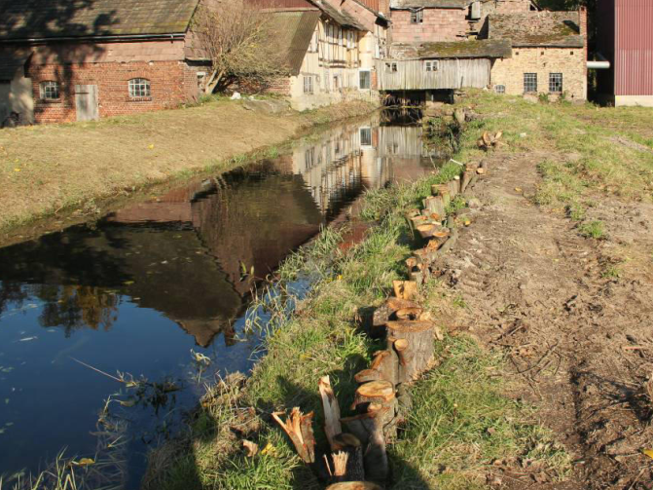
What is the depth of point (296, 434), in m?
4.207
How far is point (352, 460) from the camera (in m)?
3.926
